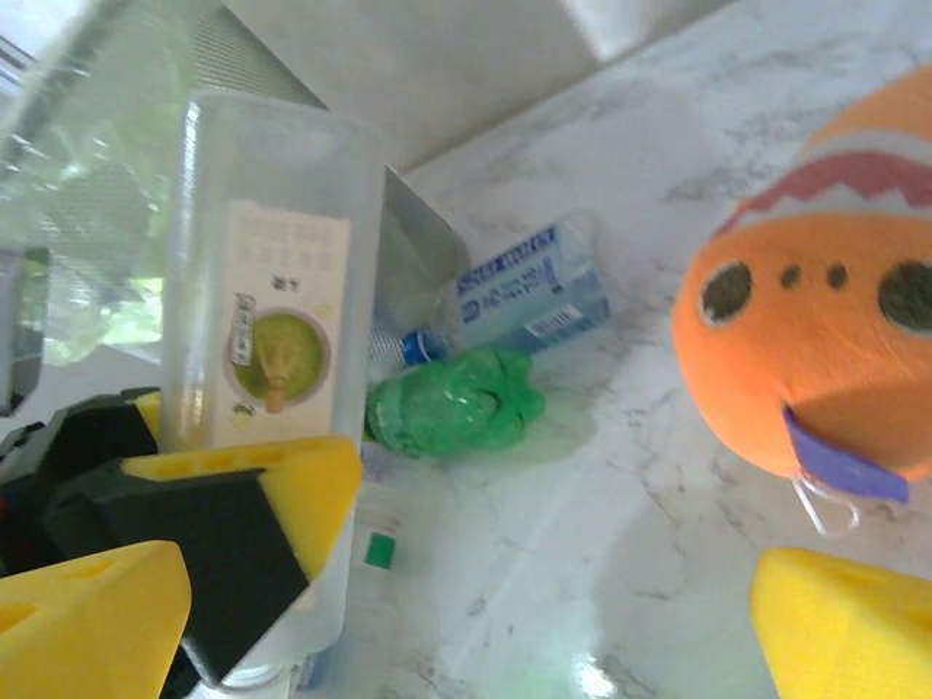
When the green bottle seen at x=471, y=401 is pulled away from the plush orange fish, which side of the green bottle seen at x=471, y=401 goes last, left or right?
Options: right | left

right

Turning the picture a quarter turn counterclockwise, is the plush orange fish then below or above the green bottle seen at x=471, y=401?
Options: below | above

above

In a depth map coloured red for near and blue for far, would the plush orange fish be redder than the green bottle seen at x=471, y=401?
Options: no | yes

yes

